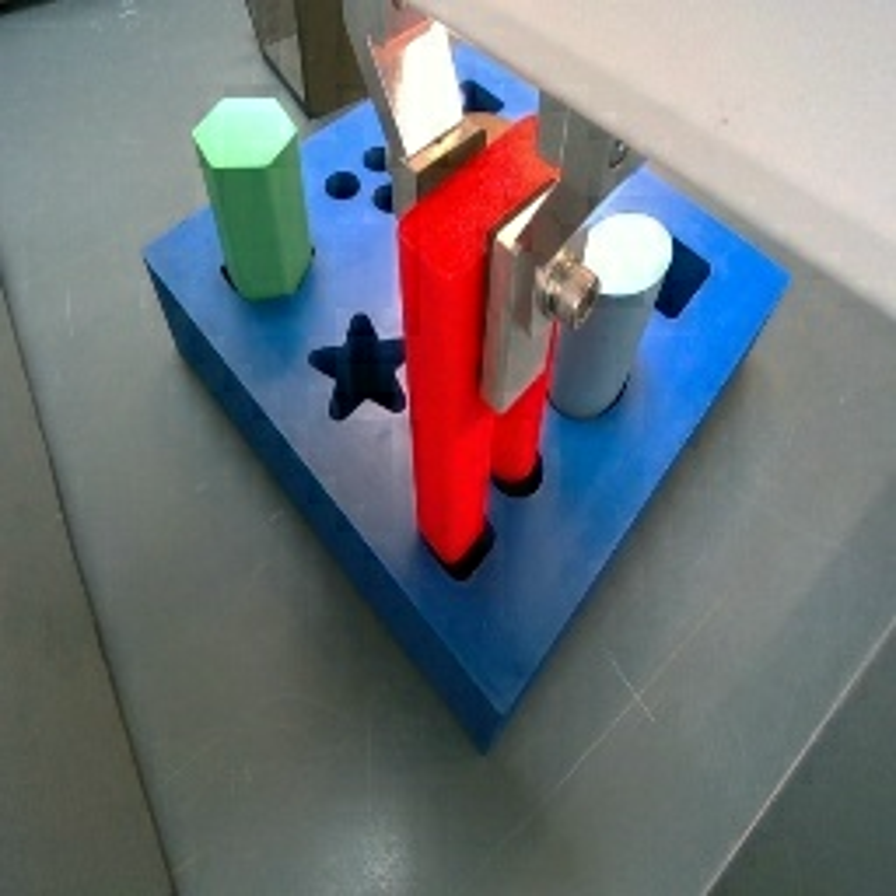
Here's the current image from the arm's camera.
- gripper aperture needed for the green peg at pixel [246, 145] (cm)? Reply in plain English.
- The breadth of the green peg at pixel [246, 145] is about 3.5 cm.
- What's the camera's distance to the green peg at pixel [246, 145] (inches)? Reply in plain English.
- The depth of the green peg at pixel [246, 145] is 8.5 in.
